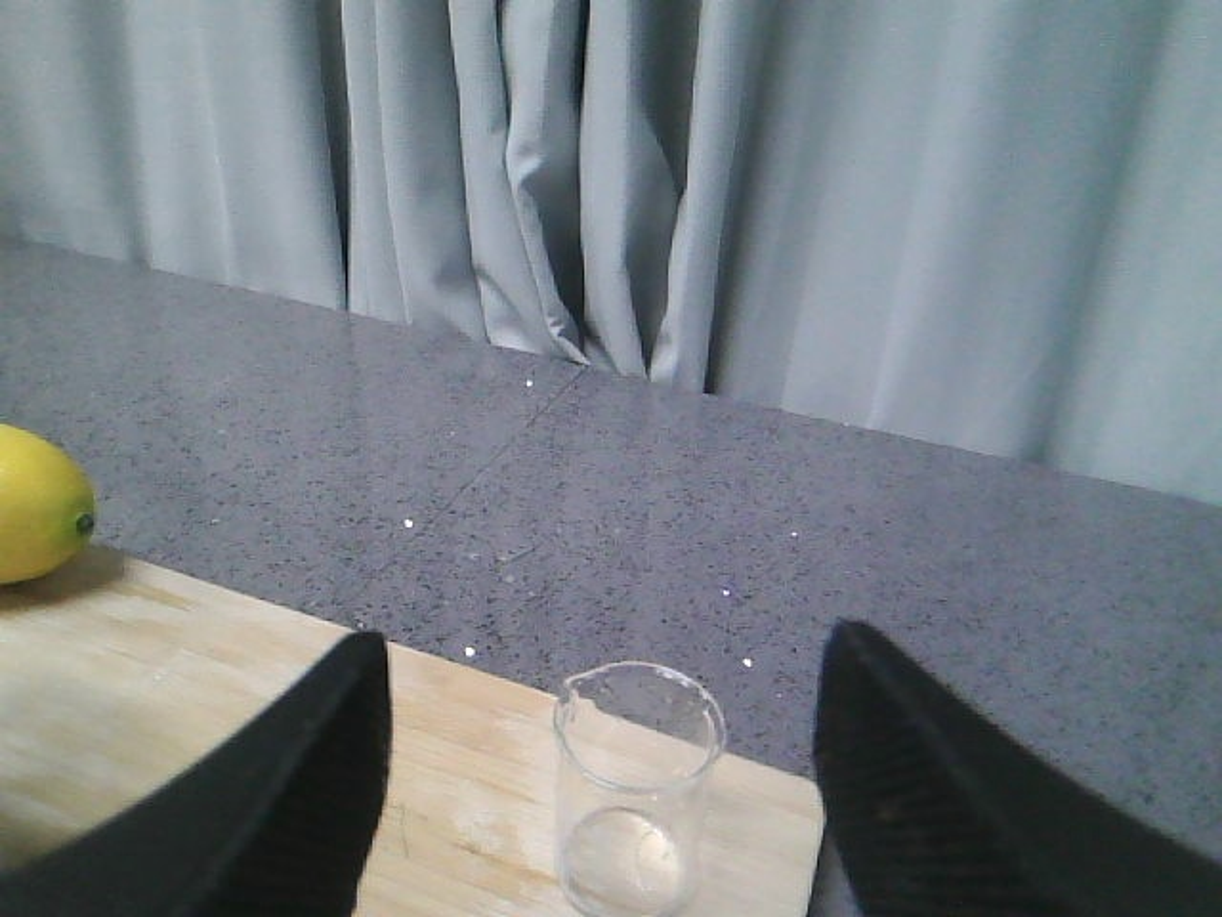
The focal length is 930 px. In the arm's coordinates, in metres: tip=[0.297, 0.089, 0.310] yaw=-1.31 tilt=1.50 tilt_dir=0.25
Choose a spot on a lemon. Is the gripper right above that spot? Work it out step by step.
Lemon: pixel (35, 499)
Where the gripper would land: below the image
Error right in the image ≈ -0.215 m
Error up in the image ≈ 0.226 m
Image right, in the arm's axes = (cos(yaw), sin(yaw)) = (cos(-1.31), sin(-1.31)) = (0.258, -0.966)
Image up, in the arm's axes = (-sin(yaw), cos(yaw)) = (0.966, 0.258)
Move = error right · image right + error up · image up = -0.215 · (0.258, -0.966) + 0.226 · (0.966, 0.258) = (0.163, 0.266) m
New position = tip + move = (0.297, 0.089) + (0.163, 0.266) = (0.460, 0.355) m
Length of the move = √(0.163² + 0.266²) = 0.312 m
Lined up (within 0.02 m)? 0.312 ≥ 0.02, so no
